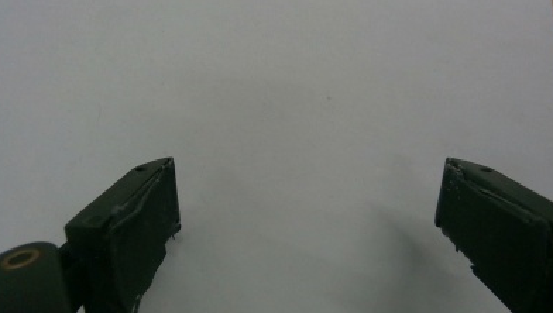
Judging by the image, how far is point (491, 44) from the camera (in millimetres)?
168

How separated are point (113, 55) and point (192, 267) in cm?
10.6

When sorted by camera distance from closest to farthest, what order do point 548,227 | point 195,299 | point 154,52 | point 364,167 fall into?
point 548,227, point 195,299, point 364,167, point 154,52

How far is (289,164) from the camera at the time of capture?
125 mm

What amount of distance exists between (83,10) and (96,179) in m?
0.100

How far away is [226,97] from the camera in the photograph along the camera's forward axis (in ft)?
0.454

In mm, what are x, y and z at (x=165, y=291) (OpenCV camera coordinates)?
(-36, 44, 100)

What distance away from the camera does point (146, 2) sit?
165 millimetres

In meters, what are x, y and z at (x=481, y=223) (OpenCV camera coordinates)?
(0.049, 0.016, 0.073)

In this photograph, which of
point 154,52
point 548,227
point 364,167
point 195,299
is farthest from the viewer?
point 154,52

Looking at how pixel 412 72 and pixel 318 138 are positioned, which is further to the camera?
pixel 412 72

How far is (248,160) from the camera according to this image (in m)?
0.125

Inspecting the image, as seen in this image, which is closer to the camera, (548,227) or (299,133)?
(548,227)

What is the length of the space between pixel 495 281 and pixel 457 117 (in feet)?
0.308

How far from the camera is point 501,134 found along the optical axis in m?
0.140

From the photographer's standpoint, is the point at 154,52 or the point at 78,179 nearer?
the point at 78,179

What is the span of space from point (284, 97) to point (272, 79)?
0.47 inches

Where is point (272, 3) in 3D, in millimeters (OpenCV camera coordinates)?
(-2, -86, 172)

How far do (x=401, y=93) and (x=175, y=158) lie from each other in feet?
0.355

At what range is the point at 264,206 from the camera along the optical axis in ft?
0.381

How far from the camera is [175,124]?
13.0 centimetres

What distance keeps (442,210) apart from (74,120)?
14.1 centimetres

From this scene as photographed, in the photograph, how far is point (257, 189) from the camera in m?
0.119
